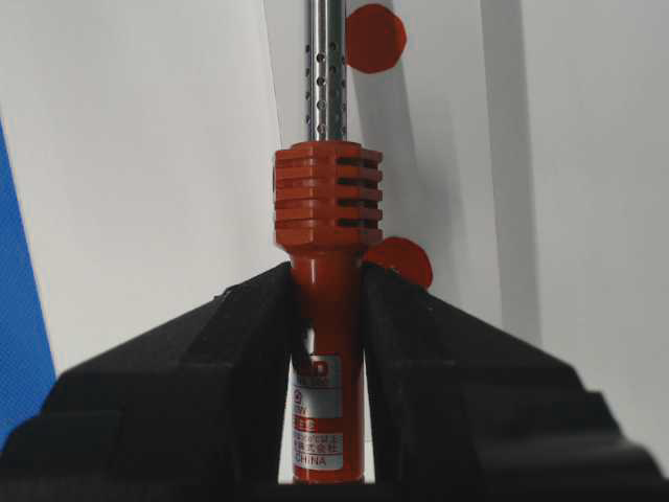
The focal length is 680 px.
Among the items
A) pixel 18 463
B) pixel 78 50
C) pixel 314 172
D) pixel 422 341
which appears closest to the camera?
pixel 18 463

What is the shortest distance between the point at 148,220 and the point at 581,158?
0.431ft

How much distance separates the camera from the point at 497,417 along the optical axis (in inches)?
2.93

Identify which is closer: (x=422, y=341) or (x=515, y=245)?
(x=422, y=341)

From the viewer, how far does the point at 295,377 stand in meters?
0.149

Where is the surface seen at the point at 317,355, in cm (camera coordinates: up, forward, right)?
(-2.0, 14.6, -0.3)

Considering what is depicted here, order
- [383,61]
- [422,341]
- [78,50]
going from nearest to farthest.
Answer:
[422,341], [383,61], [78,50]

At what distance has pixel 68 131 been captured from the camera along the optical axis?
0.211 metres

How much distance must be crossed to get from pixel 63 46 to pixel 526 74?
138 millimetres

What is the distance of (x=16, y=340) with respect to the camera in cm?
22.6

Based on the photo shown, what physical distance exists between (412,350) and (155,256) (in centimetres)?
14.1

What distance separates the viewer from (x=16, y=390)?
0.230 m

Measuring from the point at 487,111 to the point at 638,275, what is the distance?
6.5 centimetres

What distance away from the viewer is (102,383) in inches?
3.20

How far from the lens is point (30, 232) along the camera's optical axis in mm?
218

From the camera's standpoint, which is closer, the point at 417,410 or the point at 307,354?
the point at 417,410

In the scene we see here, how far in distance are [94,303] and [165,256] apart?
2.9cm

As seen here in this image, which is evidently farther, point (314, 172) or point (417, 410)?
point (314, 172)

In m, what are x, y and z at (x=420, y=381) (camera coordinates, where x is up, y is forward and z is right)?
(-0.014, 0.081, 0.011)

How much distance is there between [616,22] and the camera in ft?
0.618

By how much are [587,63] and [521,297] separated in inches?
2.74

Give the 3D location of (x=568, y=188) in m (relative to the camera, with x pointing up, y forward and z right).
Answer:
(0.021, 0.197, 0.069)

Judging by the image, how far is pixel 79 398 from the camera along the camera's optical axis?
0.078 meters
